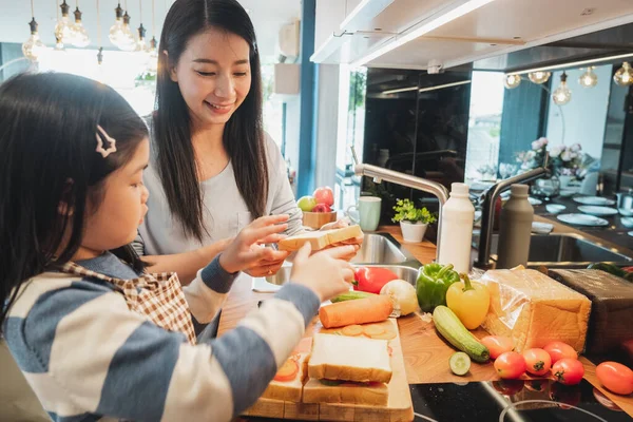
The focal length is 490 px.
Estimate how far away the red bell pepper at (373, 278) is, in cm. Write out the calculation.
Endpoints: (355, 271), (398, 277)
Physical span ≈ 13.3 cm
Span in pixels = √((398 − 355)² + (277 − 271)²) = 43 px
Distance = focal length × physical span ÷ span in pixels = 490 × 13.3 ÷ 43 = 151.6 cm
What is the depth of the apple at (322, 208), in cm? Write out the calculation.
Endpoints: (312, 209), (332, 209)
Physical span ≈ 10.7 cm
Span in pixels = 332 − 312 = 20 px
Distance = focal length × physical span ÷ span in pixels = 490 × 10.7 ÷ 20 = 262.1 cm
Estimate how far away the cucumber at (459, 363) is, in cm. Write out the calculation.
Endpoints: (459, 351), (459, 376)
Physical span ≈ 5.3 cm
Span in pixels = 376 − 351 = 25 px
Distance = focal length × physical span ÷ span in pixels = 490 × 5.3 ÷ 25 = 103.9 cm
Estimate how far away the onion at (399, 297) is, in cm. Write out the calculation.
Endpoints: (391, 280), (410, 314)
Physical span ≈ 10.5 cm
Span in pixels = √((410 − 391)² + (314 − 280)²) = 39 px
Distance = focal length × physical span ÷ span in pixels = 490 × 10.5 ÷ 39 = 131.9 cm
